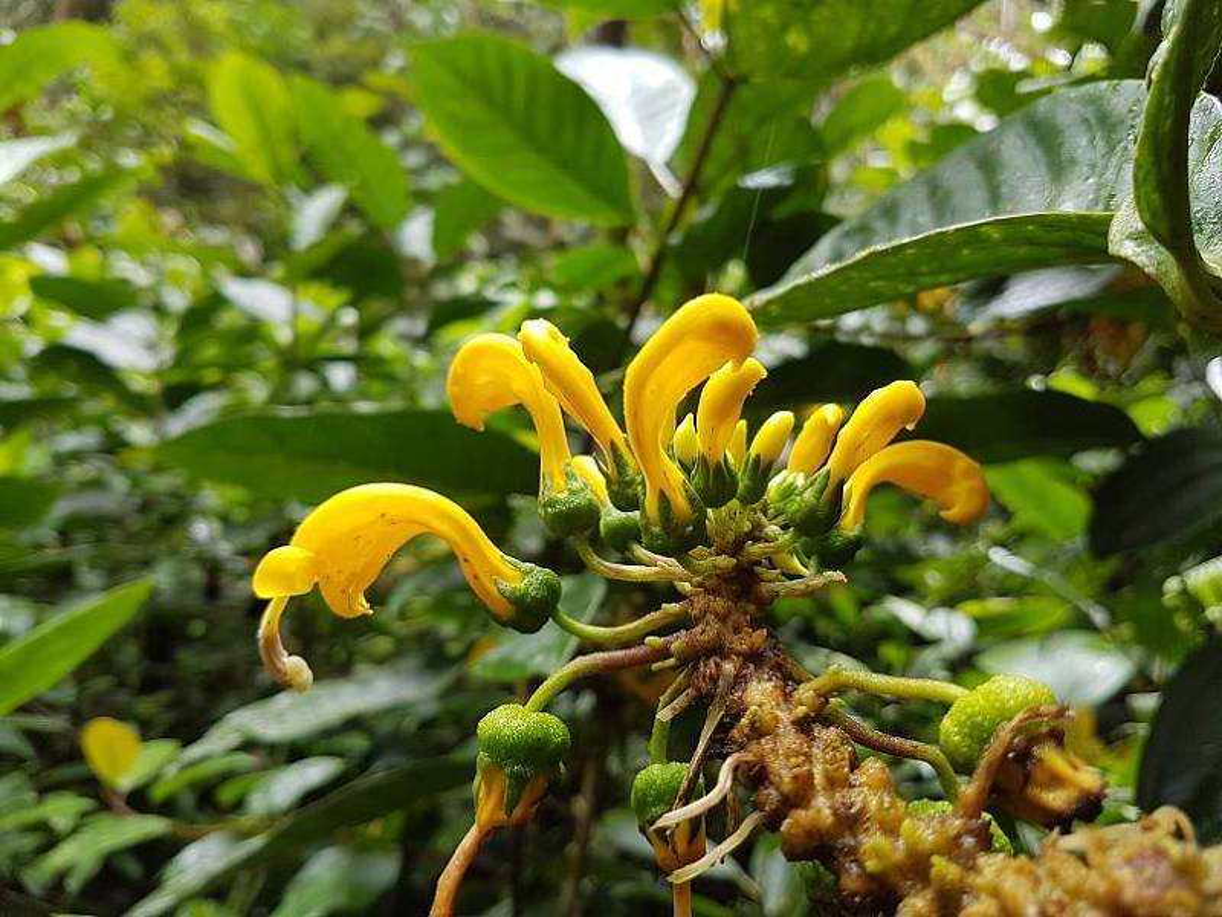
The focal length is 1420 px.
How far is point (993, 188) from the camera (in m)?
0.181
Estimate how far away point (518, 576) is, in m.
0.159
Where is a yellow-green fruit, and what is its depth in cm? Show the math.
Location: (987, 716)
Edge pixels: (943, 749), (1034, 680)
Span in the image = √((1034 − 943)² + (749 − 680)²) = 114 px
Actual span ≈ 1.1 cm
Depth = focal length × actual span / span in the image = 1420 × 1.1 / 114 = 13.7 cm
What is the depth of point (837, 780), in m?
0.127
